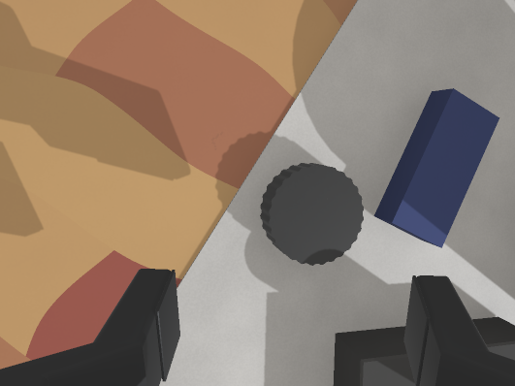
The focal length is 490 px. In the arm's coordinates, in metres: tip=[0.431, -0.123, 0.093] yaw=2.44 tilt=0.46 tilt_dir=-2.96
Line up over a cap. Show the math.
Cap: at (311, 212)
Going straight down, the gripper lands at: (256, 264)
Gap right in the image ≈ 0.017 m
Gap up in the image ≈ 0.021 m
Image right, in the arm's axes = (cos(yaw), sin(yaw)) = (cos(2.44), sin(2.44)) = (-0.764, 0.645)
Image up, in the arm's axes = (-sin(yaw), cos(yaw)) = (-0.645, -0.764)
Move = gap right × image right + gap up × image up = 0.017 × (-0.764, 0.645) + 0.021 × (-0.645, -0.764) = (-0.027, -0.005) m
New position = tip + move = (0.431, -0.123) + (-0.027, -0.005) = (0.404, -0.128) m
Distance to move = √((-0.027)² + (-0.005)²) = 0.027 m
Lined up before moving (within 0.02 m)? 0.027 ≥ 0.02, so no
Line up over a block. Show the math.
Block: at (437, 166)
Going straight down, the gripper lands at: (256, 264)
Gap right in the image ≈ 0.067 m
Gap up in the image ≈ 0.038 m
Image right, in the arm's axes = (cos(yaw), sin(yaw)) = (cos(2.44), sin(2.44)) = (-0.764, 0.645)
Image up, in the arm's axes = (-sin(yaw), cos(yaw)) = (-0.645, -0.764)
Move = gap right × image right + gap up × image up = 0.067 × (-0.764, 0.645) + 0.038 × (-0.645, -0.764) = (-0.076, 0.014) m
New position = tip + move = (0.431, -0.123) + (-0.076, 0.014) = (0.355, -0.109) m
Distance to move = √((-0.076)² + 0.014²) = 0.077 m
Lined up before moving (within 0.02 m)? 0.077 ≥ 0.02, so no
